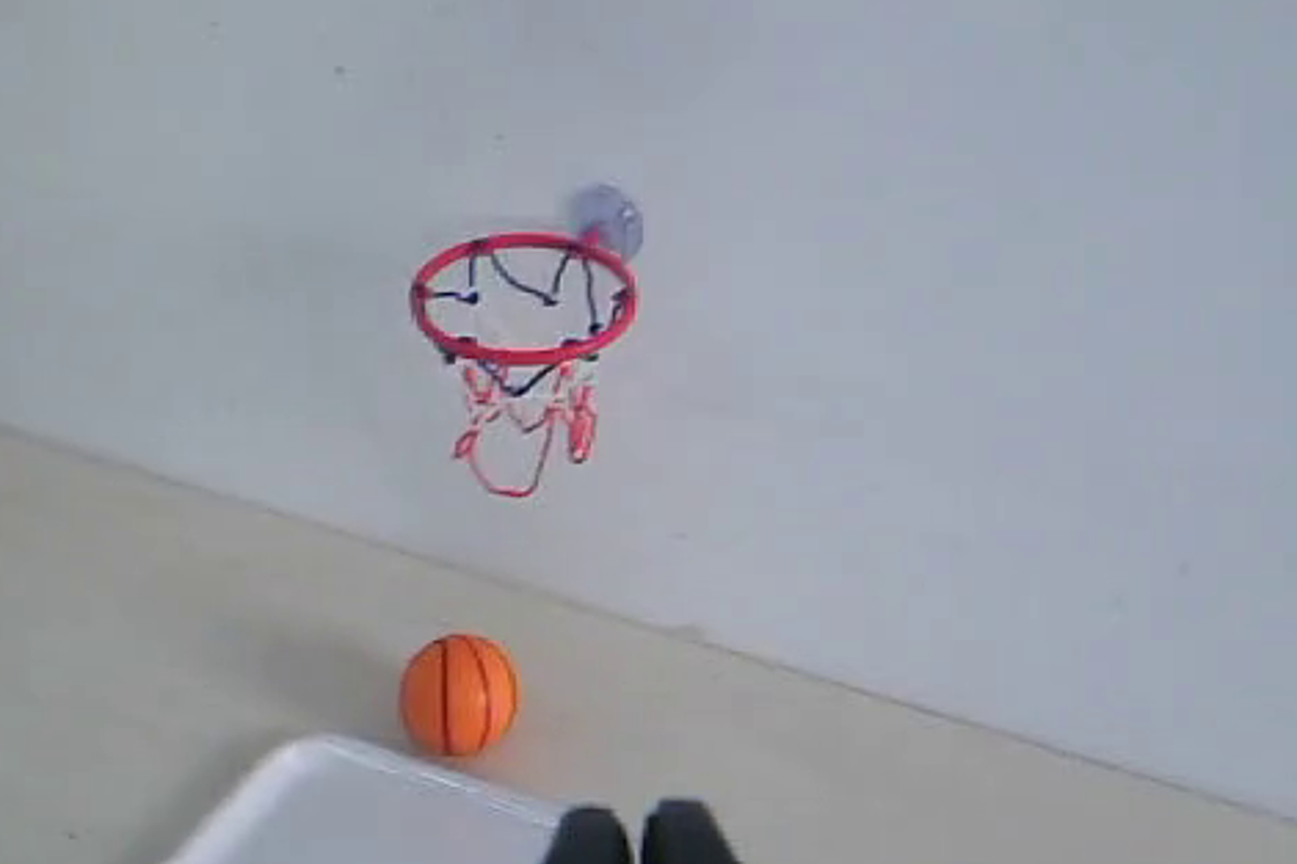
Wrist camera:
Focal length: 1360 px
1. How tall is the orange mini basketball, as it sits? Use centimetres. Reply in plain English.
It stands 5.4cm high.
